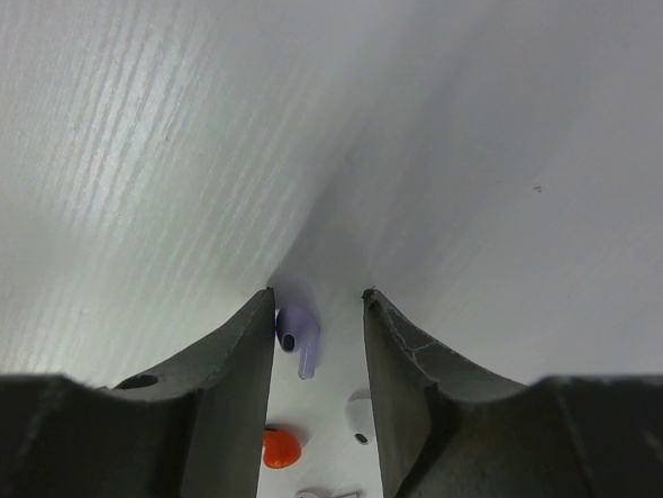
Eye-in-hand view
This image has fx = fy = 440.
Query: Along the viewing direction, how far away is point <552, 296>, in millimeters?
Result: 156 millimeters
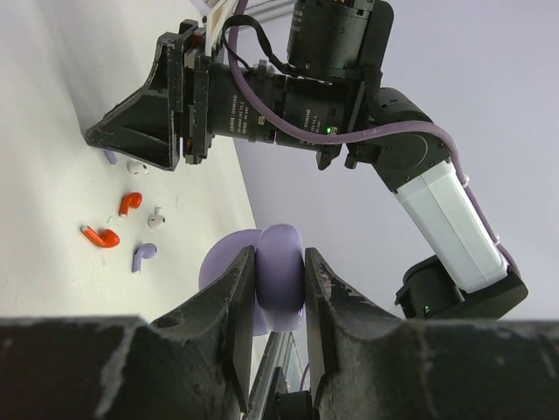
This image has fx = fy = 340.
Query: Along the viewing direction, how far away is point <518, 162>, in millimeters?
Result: 768 millimeters
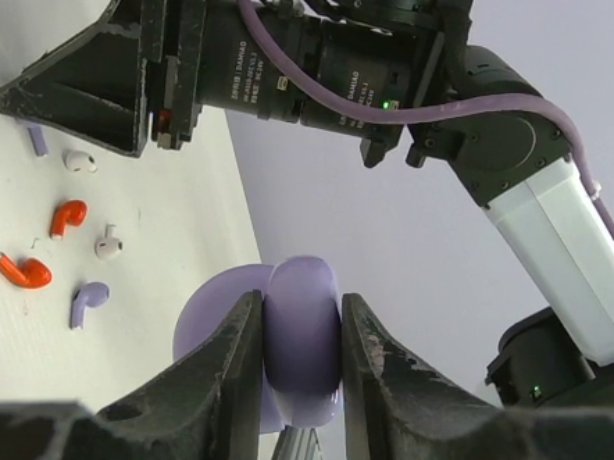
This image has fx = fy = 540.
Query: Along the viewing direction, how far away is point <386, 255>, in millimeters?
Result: 835 millimeters
